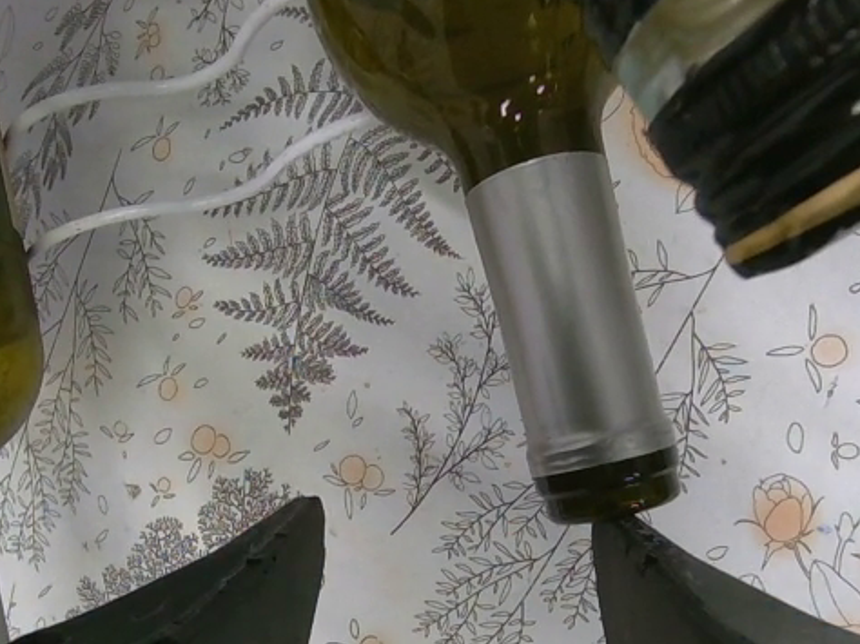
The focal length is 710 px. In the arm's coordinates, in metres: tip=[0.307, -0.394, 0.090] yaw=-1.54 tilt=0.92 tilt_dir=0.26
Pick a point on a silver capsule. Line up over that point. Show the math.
Silver capsule: pixel (576, 329)
Where the gripper would land: (525, 492)
Offset right in the image ≈ 0.025 m
Offset up in the image ≈ 0.038 m
Image right, in the arm's axes = (cos(yaw), sin(yaw)) = (cos(-1.54), sin(-1.54)) = (0.031, -1.000)
Image up, in the arm's axes = (-sin(yaw), cos(yaw)) = (1.000, 0.031)
Move = offset right · image right + offset up · image up = 0.025 · (0.031, -1.000) + 0.038 · (1.000, 0.031) = (0.039, -0.024) m
Target = tip + move = (0.307, -0.394) + (0.039, -0.024) = (0.346, -0.418) m
Length of the move = √(0.039² + (-0.024)²) = 0.046 m
Lined up to begin with (within 0.02 m)? 0.046 ≥ 0.02, so no
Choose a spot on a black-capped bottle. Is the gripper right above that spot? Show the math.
Black-capped bottle: pixel (842, 129)
Where the gripper would land: (525, 492)
Offset right in the image ≈ 0.054 m
Offset up in the image ≈ 0.038 m
Image right, in the arm's axes = (cos(yaw), sin(yaw)) = (cos(-1.54), sin(-1.54)) = (0.031, -1.000)
Image up, in the arm's axes = (-sin(yaw), cos(yaw)) = (1.000, 0.031)
Move = offset right · image right + offset up · image up = 0.054 · (0.031, -1.000) + 0.038 · (1.000, 0.031) = (0.040, -0.053) m
Target = tip + move = (0.307, -0.394) + (0.040, -0.053) = (0.347, -0.447) m
Length of the move = √(0.040² + (-0.053)²) = 0.066 m
Lined up (within 0.02 m)? 0.066 ≥ 0.02, so no
